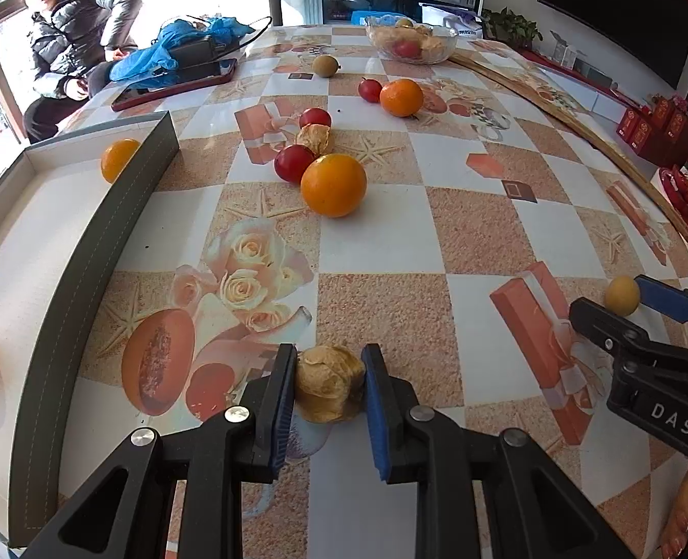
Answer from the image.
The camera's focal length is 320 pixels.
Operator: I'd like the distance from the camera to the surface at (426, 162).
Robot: About 20.1 cm.
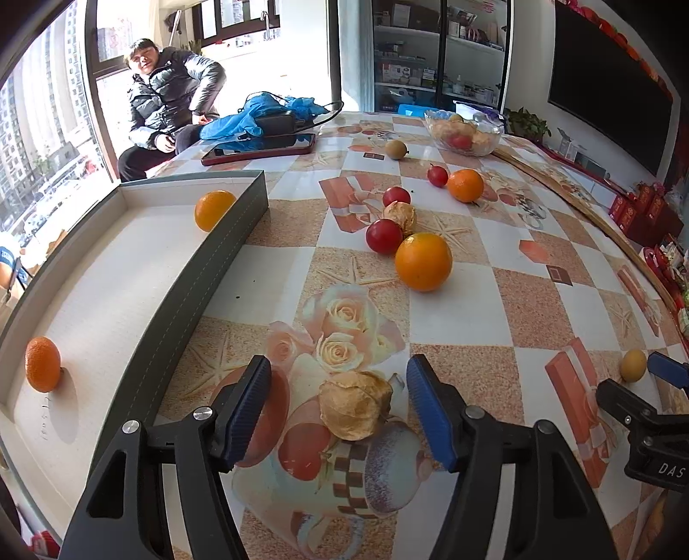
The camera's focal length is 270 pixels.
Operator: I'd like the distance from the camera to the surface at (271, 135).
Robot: About 35.0 cm.
